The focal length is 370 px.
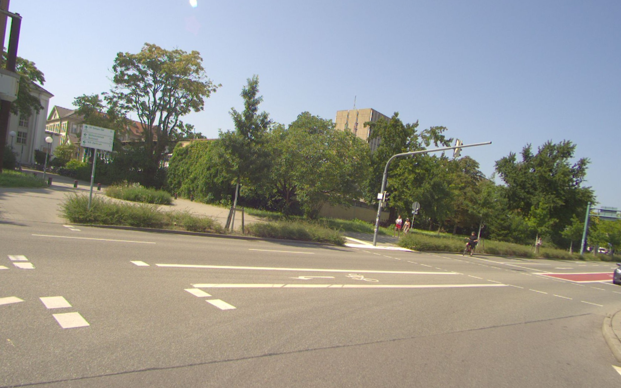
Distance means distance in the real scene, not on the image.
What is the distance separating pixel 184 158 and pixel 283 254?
28.1 meters

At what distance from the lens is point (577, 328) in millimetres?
7162

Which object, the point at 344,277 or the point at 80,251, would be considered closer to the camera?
the point at 80,251

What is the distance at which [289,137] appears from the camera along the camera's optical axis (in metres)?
25.2

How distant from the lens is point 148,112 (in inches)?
1778

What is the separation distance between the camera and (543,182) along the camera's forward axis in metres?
63.0

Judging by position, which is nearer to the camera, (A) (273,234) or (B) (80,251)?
(B) (80,251)

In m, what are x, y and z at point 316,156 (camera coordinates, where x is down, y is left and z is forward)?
(-2.27, -0.36, 23.46)

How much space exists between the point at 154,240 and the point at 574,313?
11.6 metres

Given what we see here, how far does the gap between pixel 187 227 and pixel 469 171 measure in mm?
46292

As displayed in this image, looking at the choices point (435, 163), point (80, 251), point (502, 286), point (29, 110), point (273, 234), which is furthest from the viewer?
point (29, 110)

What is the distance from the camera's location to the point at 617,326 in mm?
7348

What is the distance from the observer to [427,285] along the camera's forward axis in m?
10.1

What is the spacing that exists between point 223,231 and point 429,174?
82.0 ft

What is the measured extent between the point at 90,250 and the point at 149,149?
39220mm

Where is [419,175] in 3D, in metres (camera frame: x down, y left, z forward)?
(-1.84, -11.66, 40.11)

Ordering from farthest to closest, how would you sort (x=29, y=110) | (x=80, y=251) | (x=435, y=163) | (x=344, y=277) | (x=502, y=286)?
1. (x=29, y=110)
2. (x=435, y=163)
3. (x=502, y=286)
4. (x=344, y=277)
5. (x=80, y=251)

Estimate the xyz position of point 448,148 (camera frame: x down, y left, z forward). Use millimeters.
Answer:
(-2166, -6938, 18946)

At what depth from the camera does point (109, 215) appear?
1327 cm

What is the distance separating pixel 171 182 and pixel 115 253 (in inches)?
1212

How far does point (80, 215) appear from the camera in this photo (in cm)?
1262

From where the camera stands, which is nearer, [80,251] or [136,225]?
[80,251]

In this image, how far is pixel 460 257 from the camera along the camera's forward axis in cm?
2287
